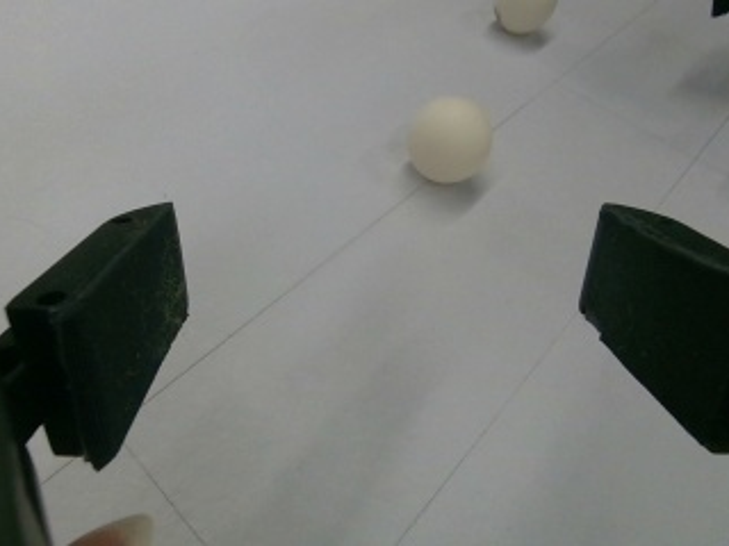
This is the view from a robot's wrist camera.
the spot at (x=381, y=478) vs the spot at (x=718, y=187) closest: The spot at (x=381, y=478).
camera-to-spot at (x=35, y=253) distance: 7.9 inches.
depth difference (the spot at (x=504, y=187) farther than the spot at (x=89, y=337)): 7.2 inches.
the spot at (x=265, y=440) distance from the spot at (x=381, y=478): 1.6 inches.
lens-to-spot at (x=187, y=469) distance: 6.2 inches.
